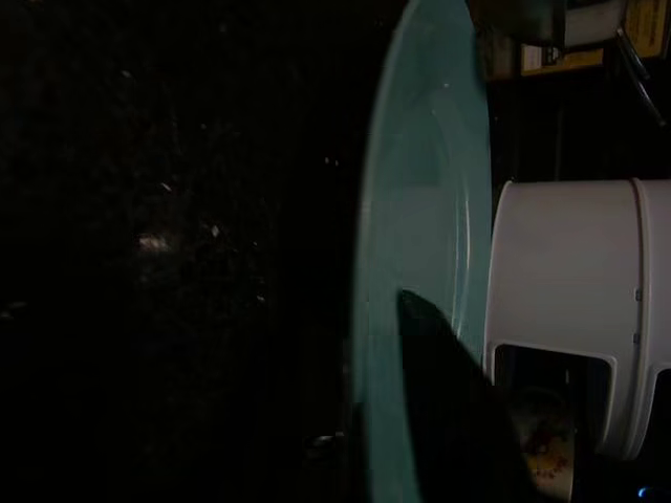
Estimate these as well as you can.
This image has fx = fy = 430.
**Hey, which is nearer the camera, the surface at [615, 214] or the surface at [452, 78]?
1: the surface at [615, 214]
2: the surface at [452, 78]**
2

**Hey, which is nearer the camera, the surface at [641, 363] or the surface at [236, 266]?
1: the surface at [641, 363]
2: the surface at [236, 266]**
2

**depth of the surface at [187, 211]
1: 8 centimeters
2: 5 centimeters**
1

